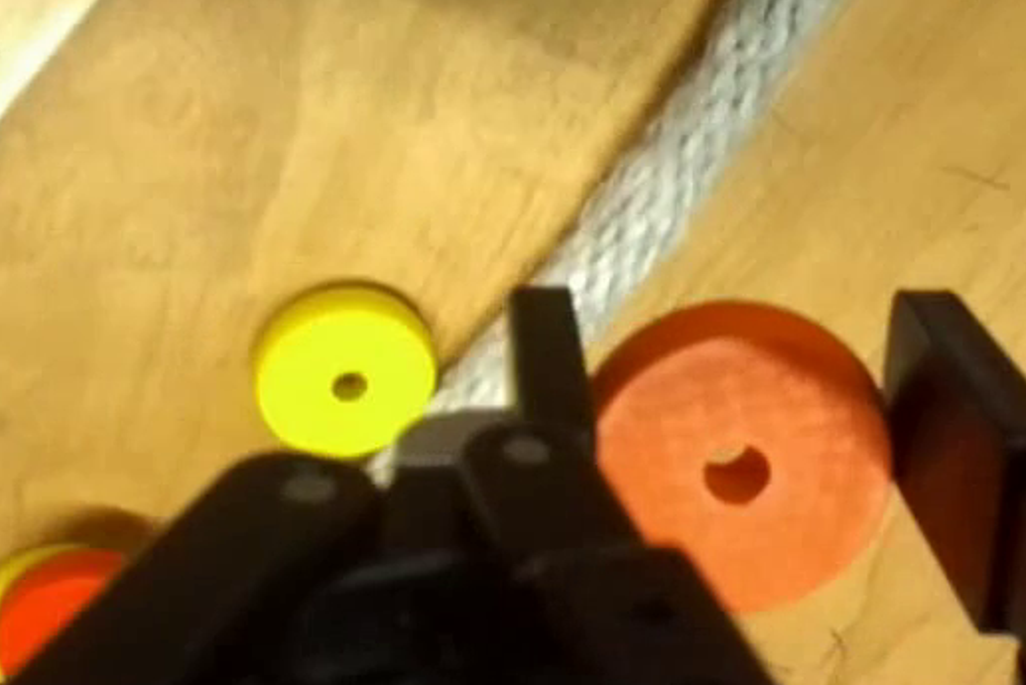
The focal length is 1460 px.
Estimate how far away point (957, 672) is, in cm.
38.4
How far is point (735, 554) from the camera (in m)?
0.171
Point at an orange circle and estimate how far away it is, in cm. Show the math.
Location: (729, 394)
Opposite edges: (637, 331), (859, 553)
Apparent size = √((859 - 637)² + (553 - 331)²) = 314 px
Actual size ≈ 3.6 cm
Distance = focal length × actual size / apparent size = 1460 × 3.6 / 314 = 16.7 cm
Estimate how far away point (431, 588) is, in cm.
11.8
